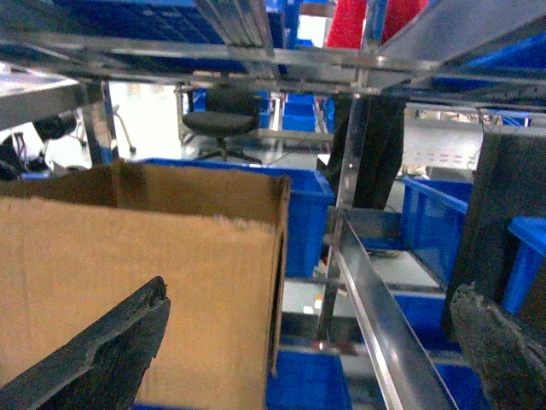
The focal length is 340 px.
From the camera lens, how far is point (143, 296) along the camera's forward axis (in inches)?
3.37

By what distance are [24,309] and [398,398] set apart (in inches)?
16.81

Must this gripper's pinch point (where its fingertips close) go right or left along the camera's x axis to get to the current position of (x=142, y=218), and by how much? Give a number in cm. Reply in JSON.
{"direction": "left", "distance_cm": 12.1}

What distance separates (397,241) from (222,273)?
75.8 cm

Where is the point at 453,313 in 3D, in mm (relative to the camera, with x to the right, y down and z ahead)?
(52, 29, 101)

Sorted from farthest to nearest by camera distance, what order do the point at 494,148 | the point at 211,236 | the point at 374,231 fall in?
1. the point at 374,231
2. the point at 494,148
3. the point at 211,236

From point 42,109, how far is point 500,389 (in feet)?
2.953

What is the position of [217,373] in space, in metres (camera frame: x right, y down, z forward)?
(-0.057, 0.147, 0.314)

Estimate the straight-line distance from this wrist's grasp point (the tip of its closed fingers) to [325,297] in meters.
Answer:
0.955

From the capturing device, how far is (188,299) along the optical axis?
0.965ft

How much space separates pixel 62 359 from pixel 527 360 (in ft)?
0.316

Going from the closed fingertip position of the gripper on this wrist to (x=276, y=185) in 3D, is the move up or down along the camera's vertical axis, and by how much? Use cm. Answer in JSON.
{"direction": "up", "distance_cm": 6.7}

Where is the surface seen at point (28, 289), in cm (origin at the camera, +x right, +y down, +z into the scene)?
(-21.8, 6.6, 29.7)

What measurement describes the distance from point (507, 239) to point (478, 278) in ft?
0.203

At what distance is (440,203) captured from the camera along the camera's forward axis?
0.715 m

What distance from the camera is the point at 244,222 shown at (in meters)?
0.283

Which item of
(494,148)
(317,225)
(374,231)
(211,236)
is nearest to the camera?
(211,236)

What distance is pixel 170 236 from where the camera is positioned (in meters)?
0.281

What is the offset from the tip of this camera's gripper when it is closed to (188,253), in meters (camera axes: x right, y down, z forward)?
(-0.083, 0.010, 0.183)

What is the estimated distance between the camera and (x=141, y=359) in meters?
0.087

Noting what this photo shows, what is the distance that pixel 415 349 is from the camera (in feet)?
1.314

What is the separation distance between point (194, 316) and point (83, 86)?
2.609ft

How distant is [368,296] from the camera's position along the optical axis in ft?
2.053

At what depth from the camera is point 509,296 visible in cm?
42.9

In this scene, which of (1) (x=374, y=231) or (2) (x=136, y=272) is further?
(1) (x=374, y=231)

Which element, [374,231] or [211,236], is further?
[374,231]

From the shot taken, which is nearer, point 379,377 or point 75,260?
point 75,260
